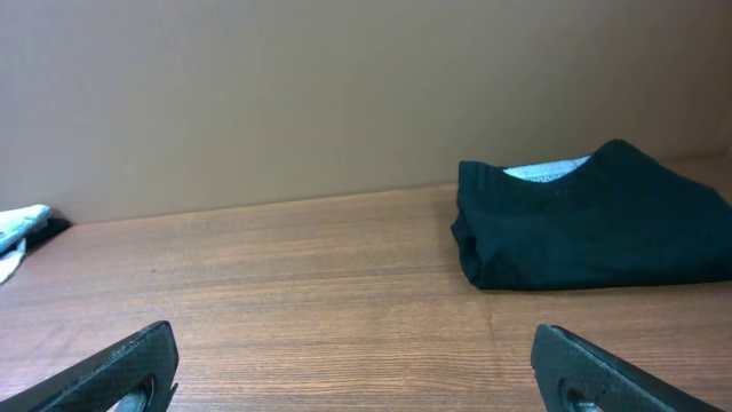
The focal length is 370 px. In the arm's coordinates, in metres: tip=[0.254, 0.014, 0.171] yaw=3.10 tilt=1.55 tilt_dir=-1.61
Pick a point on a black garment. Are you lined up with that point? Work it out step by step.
Black garment: at (621, 224)
Going straight down, the gripper lands: below the image
Gap right in the image ≈ 0.253 m
Gap up in the image ≈ 0.272 m
Image right, in the arm's axes = (cos(yaw), sin(yaw)) = (cos(3.10), sin(3.10)) = (-0.999, 0.042)
Image up, in the arm's axes = (-sin(yaw), cos(yaw)) = (-0.042, -0.999)
Move = gap right × image right + gap up × image up = 0.253 × (-0.999, 0.042) + 0.272 × (-0.042, -0.999) = (-0.264, -0.261) m
Goal = tip + move = (0.254, 0.014) + (-0.264, -0.261) = (-0.010, -0.247) m
Length of the move = √((-0.264)² + (-0.261)²) = 0.371 m
Lined up (within 0.02 m)? 0.371 ≥ 0.02, so no
